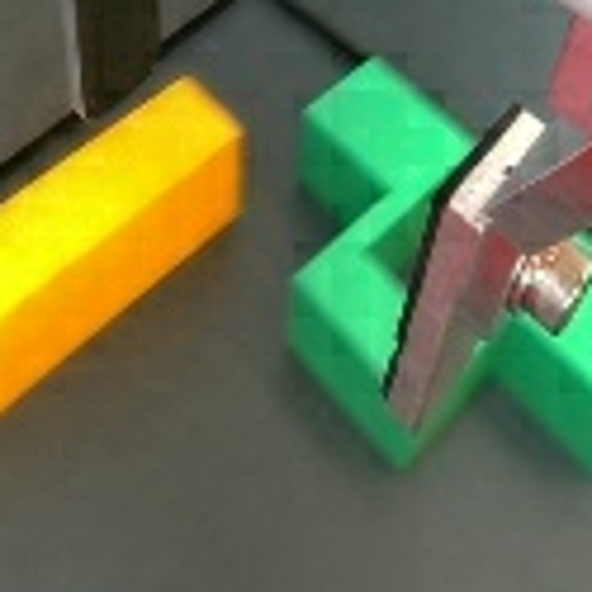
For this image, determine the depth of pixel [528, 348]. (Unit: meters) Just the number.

0.29

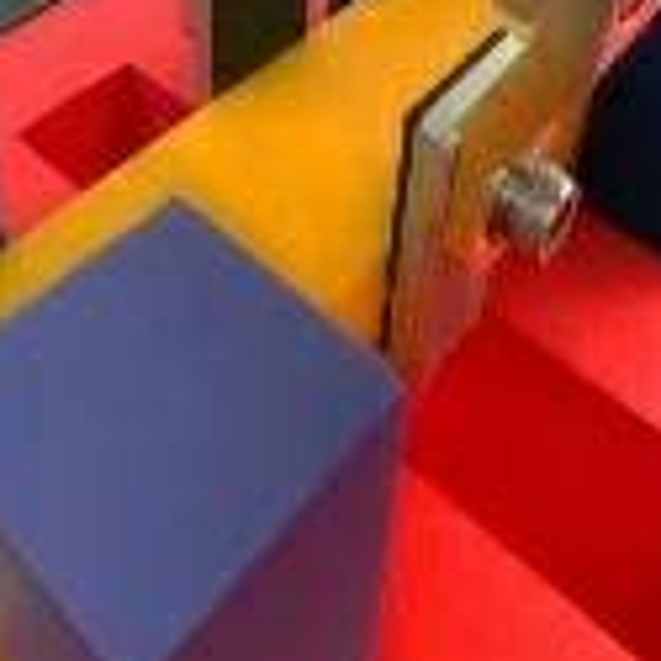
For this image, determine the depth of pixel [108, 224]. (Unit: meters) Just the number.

0.12

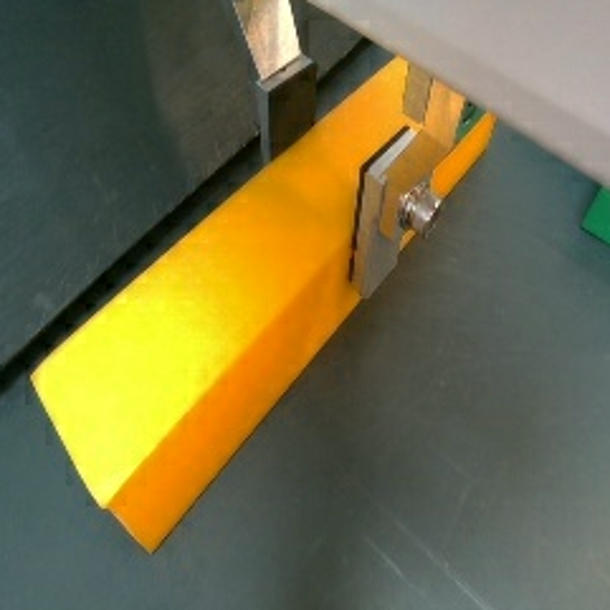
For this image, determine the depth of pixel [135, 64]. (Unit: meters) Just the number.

0.16

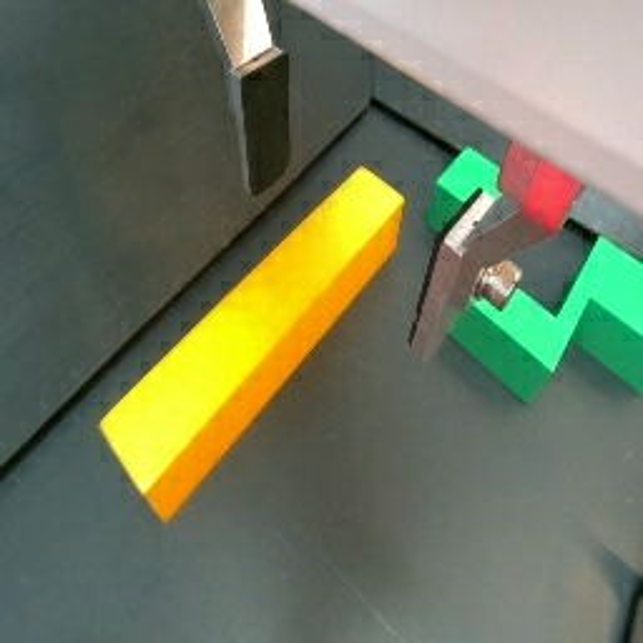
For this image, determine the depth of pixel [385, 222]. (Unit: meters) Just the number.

0.25

